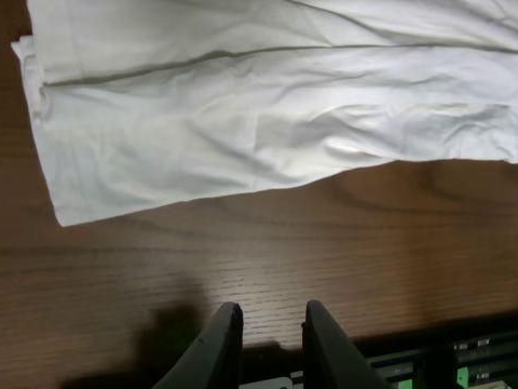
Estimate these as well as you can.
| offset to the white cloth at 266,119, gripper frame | Right by 0 centimetres / up by 0 centimetres / forward by 21 centimetres. |
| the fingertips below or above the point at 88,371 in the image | Above. |
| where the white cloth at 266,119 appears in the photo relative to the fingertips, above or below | Above. |
